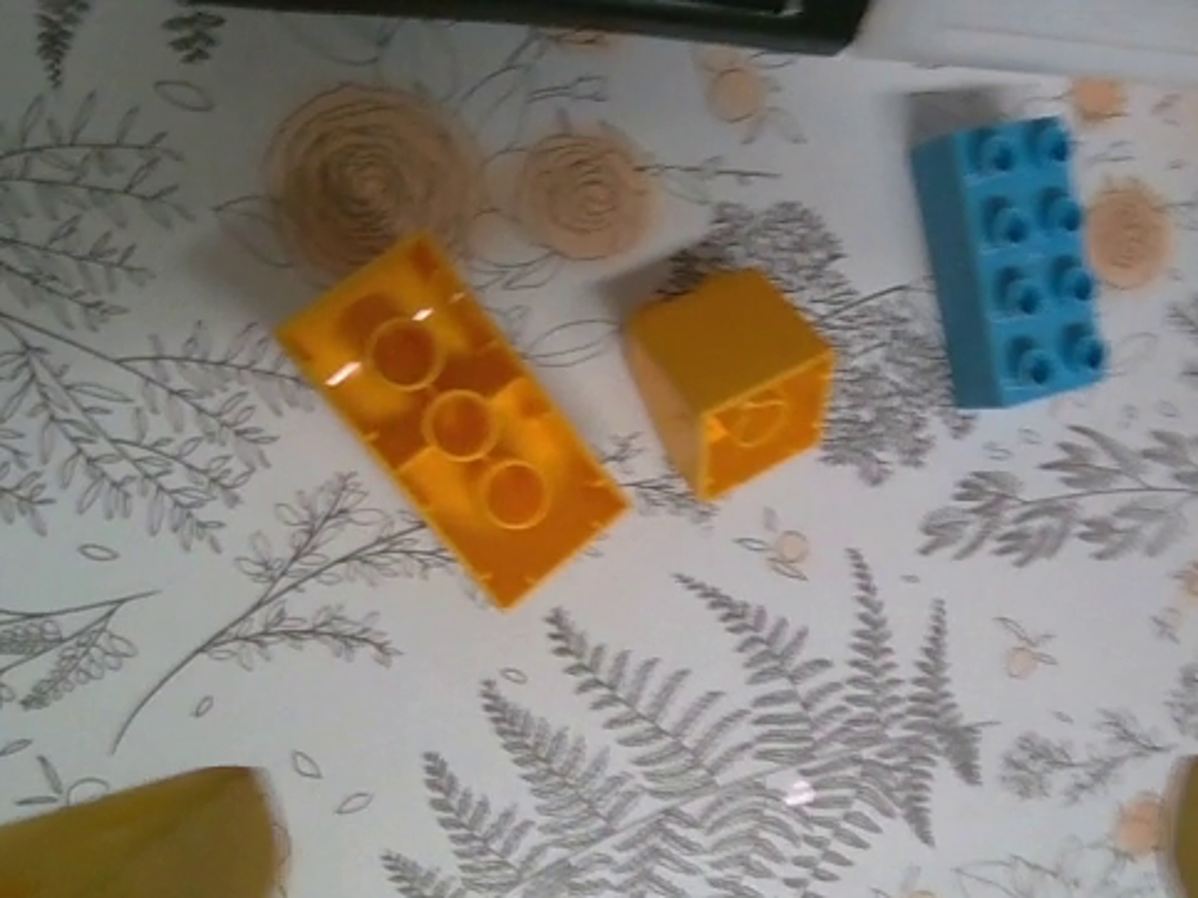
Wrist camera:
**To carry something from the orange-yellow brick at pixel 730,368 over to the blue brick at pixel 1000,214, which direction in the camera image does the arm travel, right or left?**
right

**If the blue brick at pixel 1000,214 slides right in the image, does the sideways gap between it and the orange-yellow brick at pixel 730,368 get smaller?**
no

